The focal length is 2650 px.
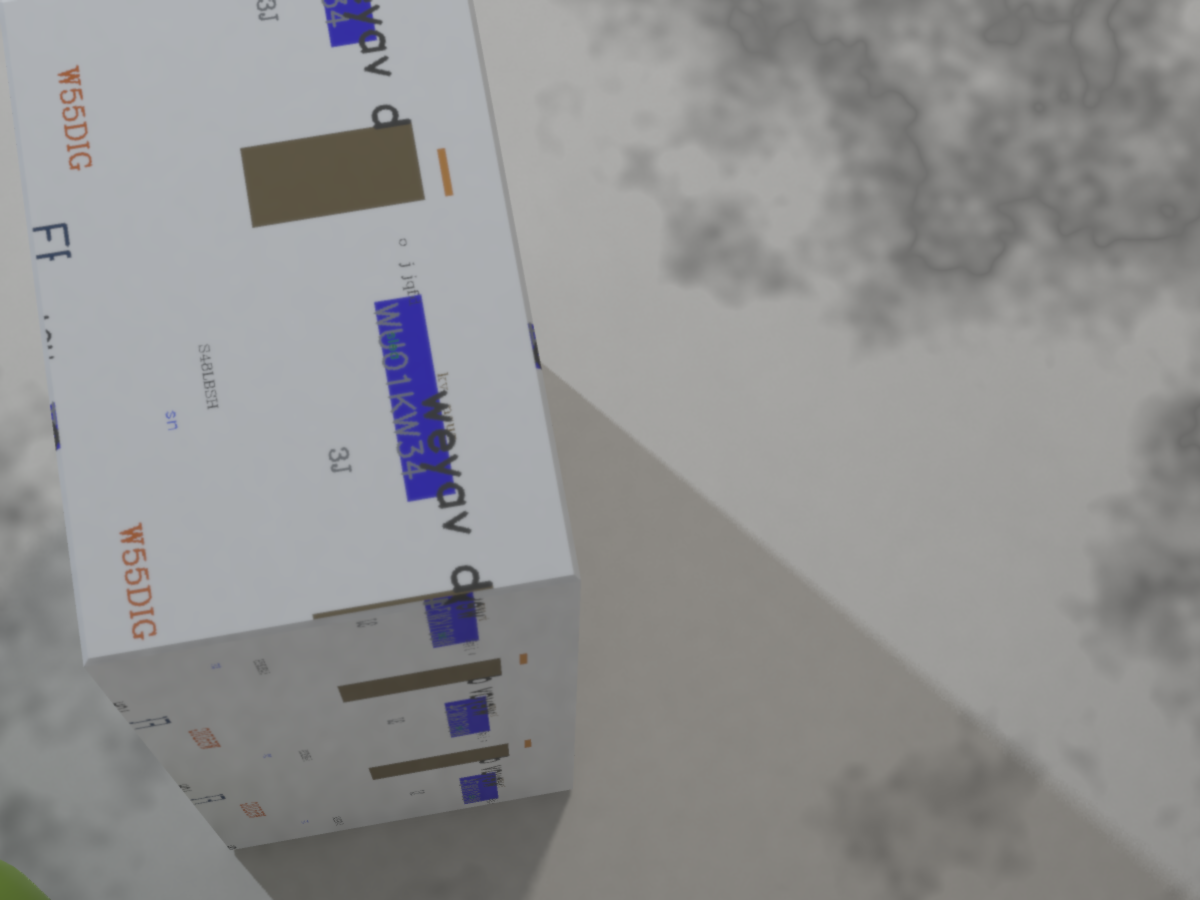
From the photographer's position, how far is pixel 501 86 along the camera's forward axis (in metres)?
0.539

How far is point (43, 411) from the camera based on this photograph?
1.696 feet

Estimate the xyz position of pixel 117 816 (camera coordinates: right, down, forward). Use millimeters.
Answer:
(-90, 68, 494)

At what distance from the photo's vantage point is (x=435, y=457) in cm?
34.7

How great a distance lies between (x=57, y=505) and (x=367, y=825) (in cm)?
8.7

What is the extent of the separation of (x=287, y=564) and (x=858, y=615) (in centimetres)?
18.9

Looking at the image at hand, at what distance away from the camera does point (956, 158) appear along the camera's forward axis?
21.08 inches

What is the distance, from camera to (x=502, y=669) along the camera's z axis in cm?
38.6

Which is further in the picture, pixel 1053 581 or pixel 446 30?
pixel 1053 581

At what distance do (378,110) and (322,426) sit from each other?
46 millimetres

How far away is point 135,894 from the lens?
490mm

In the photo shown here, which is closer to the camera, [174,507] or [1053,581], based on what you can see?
[174,507]

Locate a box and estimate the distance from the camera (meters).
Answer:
(297, 404), 0.349 meters

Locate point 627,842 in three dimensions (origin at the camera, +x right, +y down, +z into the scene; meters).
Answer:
(0.005, 0.073, 0.494)

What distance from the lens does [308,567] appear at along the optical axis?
34.2cm

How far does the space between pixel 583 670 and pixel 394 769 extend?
68 millimetres

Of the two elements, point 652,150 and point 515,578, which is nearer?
point 515,578

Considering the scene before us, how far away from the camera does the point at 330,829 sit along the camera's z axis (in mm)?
490
